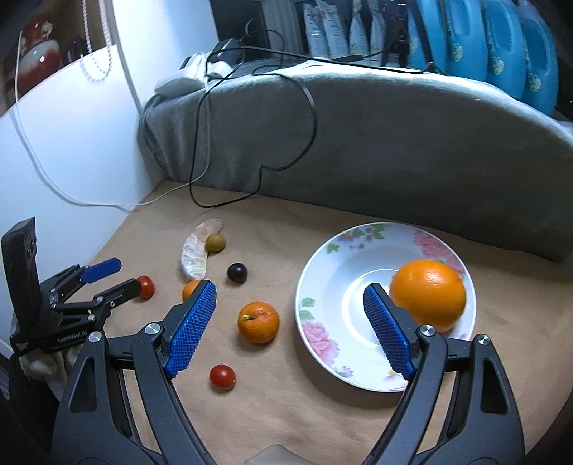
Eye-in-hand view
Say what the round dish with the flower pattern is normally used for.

Serving food

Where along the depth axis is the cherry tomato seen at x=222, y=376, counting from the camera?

~15.8 cm

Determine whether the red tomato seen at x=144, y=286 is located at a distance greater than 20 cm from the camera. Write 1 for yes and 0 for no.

1

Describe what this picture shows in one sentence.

Black robot grippers with blue fingertips are over a brown tabletop holding a floral white plate with an orange fruit on it, with several small round fruits scattered to the left.

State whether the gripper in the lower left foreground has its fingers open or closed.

Open

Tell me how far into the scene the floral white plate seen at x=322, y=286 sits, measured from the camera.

~21.3 cm

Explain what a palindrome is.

A palindrome is a word or phrase that reads the same forwards and backwards, such as "level".

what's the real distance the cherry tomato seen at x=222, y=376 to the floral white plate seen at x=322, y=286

~13.1 cm

